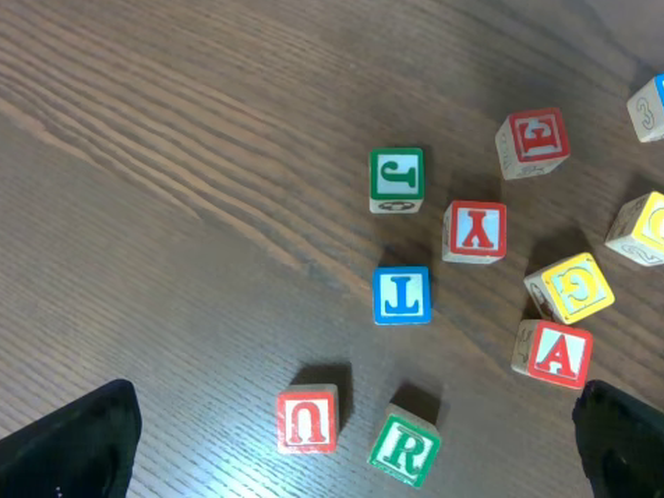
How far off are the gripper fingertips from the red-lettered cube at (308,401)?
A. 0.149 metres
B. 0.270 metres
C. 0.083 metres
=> A. 0.149 metres
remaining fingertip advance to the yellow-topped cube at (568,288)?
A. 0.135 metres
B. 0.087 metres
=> A. 0.135 metres
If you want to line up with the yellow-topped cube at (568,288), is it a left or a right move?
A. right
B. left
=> A. right
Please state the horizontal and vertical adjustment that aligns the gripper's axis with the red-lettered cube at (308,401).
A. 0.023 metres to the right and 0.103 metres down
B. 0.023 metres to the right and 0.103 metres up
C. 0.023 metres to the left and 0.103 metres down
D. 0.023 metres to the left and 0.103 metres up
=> C. 0.023 metres to the left and 0.103 metres down
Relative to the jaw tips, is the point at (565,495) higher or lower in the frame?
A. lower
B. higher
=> A. lower
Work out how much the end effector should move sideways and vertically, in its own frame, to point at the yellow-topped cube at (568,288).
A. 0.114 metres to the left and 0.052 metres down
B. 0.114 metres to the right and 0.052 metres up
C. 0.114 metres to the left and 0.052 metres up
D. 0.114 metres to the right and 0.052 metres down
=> D. 0.114 metres to the right and 0.052 metres down
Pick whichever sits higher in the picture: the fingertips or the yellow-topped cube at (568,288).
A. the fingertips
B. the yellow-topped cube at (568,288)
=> B. the yellow-topped cube at (568,288)
